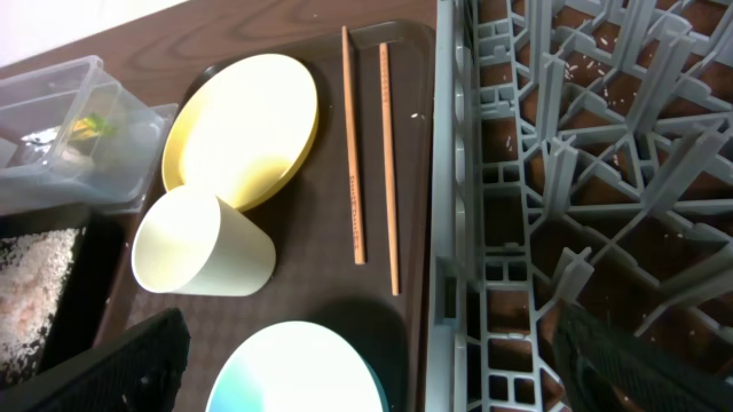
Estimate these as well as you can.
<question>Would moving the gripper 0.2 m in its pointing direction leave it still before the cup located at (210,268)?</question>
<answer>No.</answer>
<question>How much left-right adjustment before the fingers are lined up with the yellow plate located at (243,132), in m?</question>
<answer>Left 0.128 m.</answer>
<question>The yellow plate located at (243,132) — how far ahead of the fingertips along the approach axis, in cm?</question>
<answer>31.2 cm.</answer>
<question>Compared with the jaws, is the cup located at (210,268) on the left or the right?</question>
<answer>Left.</answer>
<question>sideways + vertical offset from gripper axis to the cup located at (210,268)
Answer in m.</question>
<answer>Left 0.098 m / down 0.065 m.</answer>
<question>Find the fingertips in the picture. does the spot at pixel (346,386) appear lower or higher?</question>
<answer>Lower.</answer>
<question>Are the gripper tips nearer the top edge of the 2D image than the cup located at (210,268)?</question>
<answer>No.</answer>
